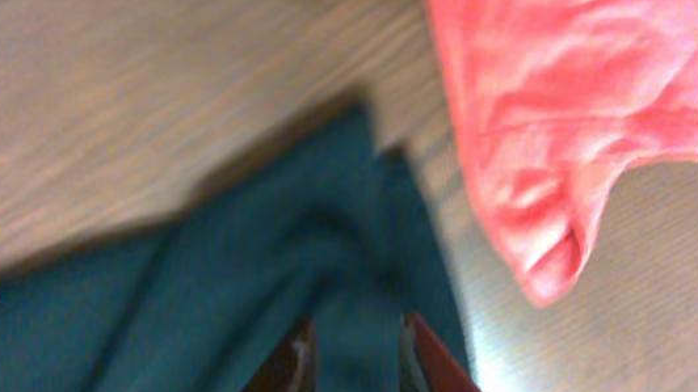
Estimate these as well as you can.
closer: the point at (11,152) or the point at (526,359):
the point at (11,152)
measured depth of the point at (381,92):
20 centimetres
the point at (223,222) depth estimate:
21 centimetres
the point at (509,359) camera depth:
24 centimetres
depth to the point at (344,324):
23 centimetres
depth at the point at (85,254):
21 centimetres
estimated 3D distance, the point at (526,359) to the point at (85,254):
24 centimetres
